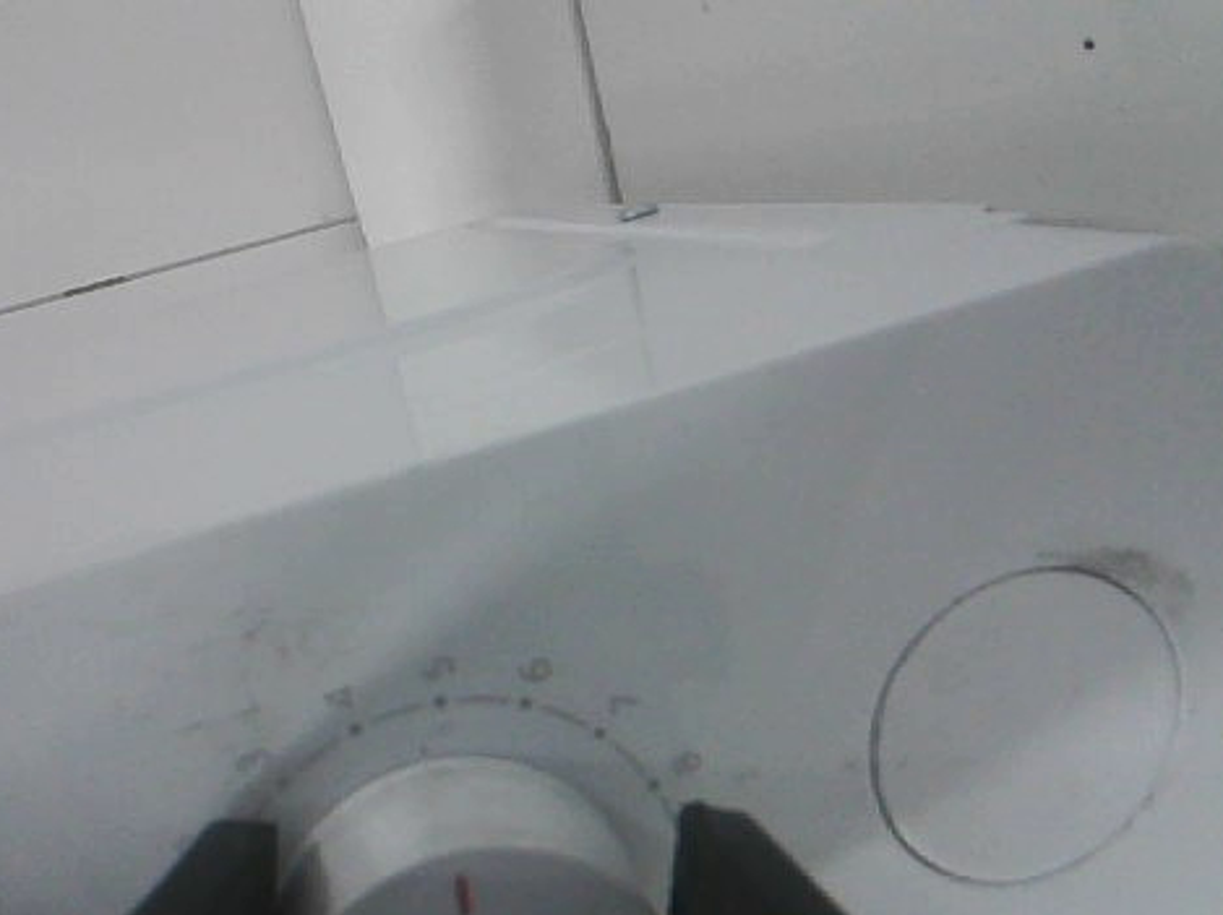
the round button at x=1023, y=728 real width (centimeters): 4
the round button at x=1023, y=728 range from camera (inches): 5
